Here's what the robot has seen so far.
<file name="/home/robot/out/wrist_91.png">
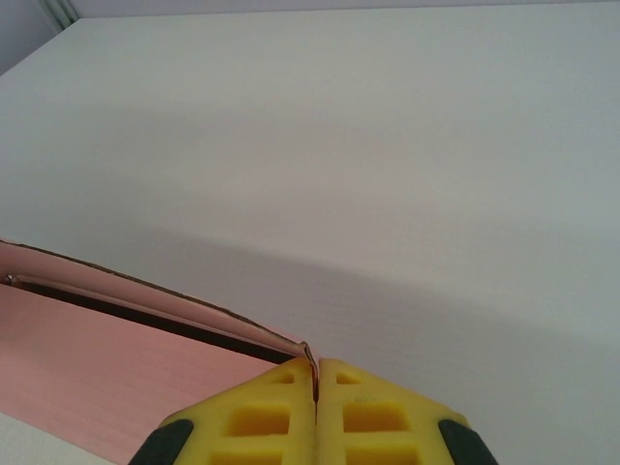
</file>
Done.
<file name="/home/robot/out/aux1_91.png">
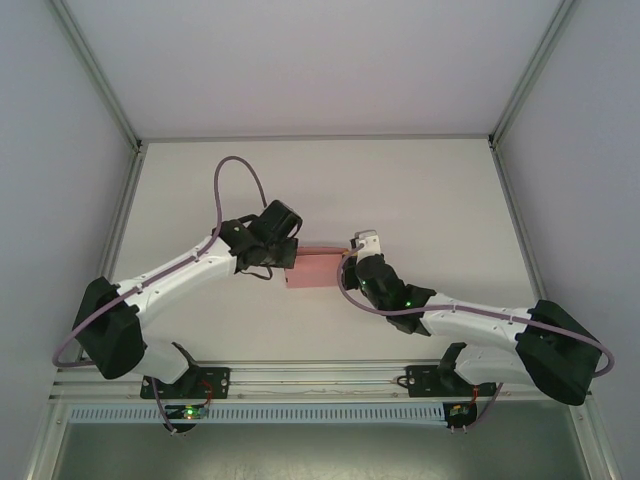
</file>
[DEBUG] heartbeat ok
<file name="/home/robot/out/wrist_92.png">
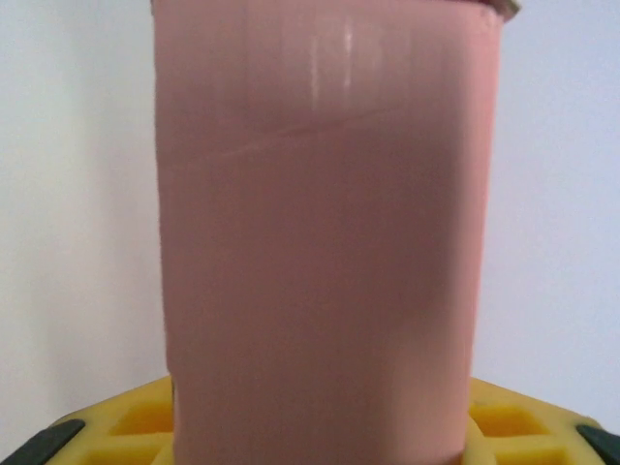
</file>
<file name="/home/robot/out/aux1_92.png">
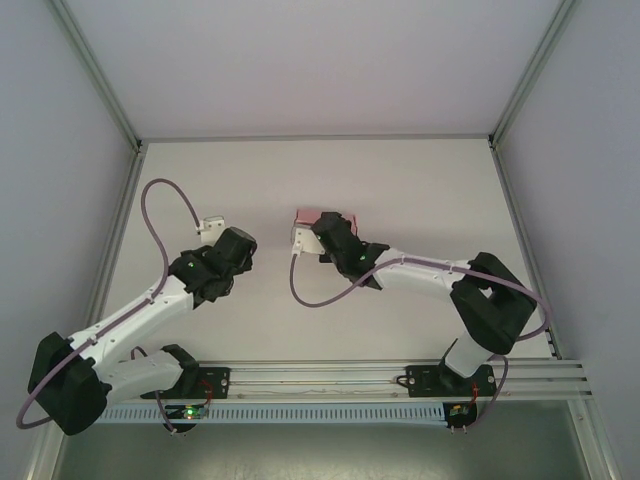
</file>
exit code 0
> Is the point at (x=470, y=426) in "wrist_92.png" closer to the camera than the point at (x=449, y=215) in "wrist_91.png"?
Yes
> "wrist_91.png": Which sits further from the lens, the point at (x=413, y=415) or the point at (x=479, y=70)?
point at (x=479, y=70)
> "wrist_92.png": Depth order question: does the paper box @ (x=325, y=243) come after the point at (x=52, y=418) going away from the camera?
No
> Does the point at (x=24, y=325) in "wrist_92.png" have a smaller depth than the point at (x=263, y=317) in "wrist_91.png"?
Yes
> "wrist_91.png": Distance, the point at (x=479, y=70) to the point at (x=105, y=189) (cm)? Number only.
36.4
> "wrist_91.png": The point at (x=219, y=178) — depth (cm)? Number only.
32.4
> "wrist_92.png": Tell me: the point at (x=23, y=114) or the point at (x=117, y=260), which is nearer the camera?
point at (x=23, y=114)
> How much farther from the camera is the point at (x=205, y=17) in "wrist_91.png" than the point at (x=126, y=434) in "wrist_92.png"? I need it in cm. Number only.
47.9
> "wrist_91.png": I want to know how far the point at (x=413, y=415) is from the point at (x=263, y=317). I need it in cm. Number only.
18.0
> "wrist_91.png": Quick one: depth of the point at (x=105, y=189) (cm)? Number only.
34.3
